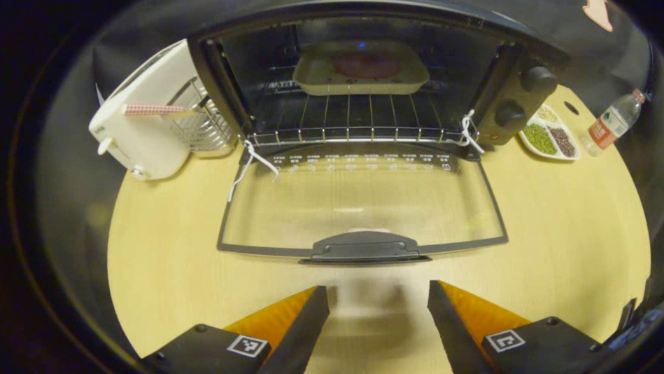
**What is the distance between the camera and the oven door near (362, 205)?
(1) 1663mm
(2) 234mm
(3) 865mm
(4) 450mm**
2

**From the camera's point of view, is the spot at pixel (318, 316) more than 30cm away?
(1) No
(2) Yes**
1

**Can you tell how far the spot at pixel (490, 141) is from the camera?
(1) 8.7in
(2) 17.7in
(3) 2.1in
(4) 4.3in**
1

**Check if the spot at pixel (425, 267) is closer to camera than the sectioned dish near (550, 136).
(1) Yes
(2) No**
1

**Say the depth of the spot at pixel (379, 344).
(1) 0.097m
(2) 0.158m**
2

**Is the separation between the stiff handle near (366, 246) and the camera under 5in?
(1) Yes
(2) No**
2

